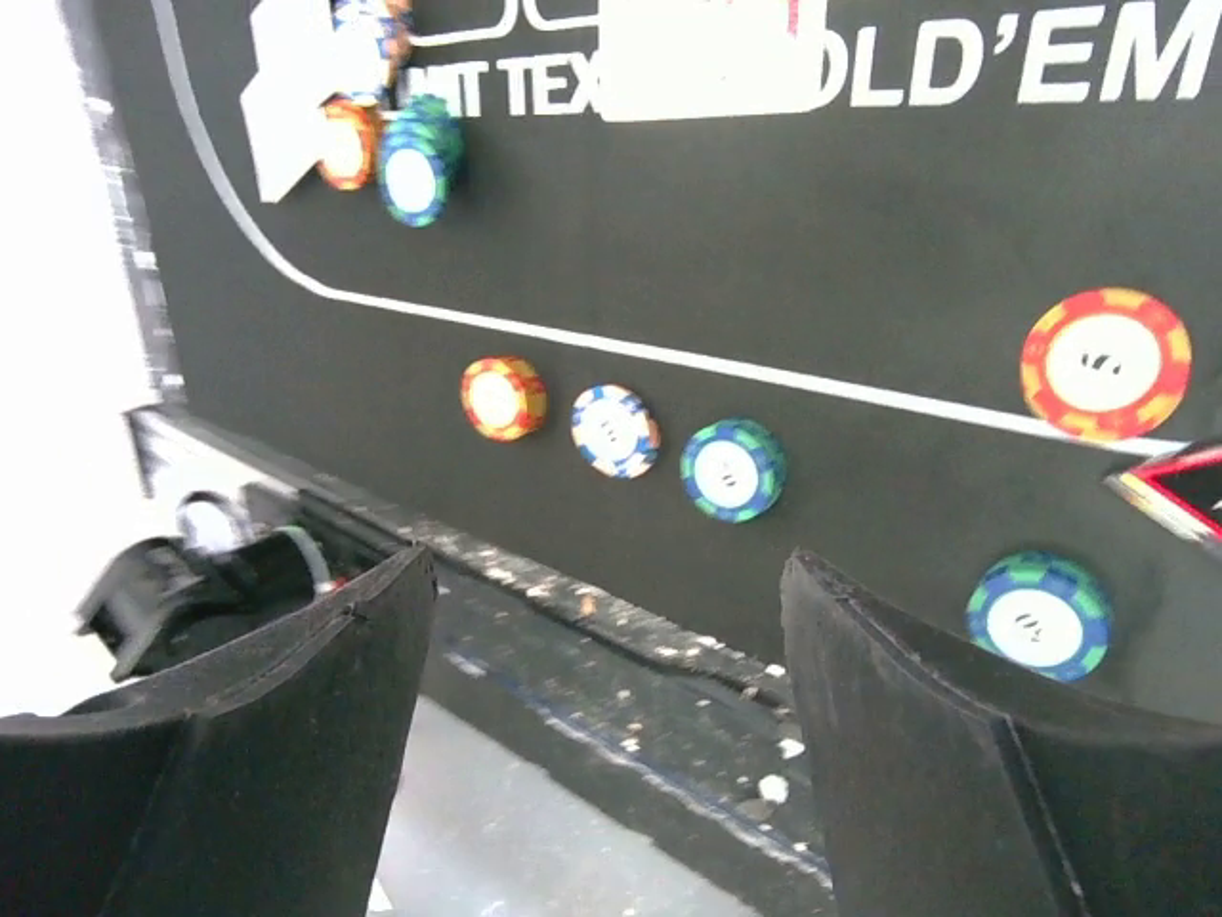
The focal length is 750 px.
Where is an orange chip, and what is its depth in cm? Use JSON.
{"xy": [503, 398], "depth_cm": 36.1}
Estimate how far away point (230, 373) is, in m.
0.567
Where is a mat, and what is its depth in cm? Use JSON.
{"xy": [860, 211], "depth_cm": 24.8}
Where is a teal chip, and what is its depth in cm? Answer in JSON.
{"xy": [732, 469], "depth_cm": 29.6}
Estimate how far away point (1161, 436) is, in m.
0.214
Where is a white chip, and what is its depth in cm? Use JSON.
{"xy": [613, 428], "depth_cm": 33.2}
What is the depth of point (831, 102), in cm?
24.2
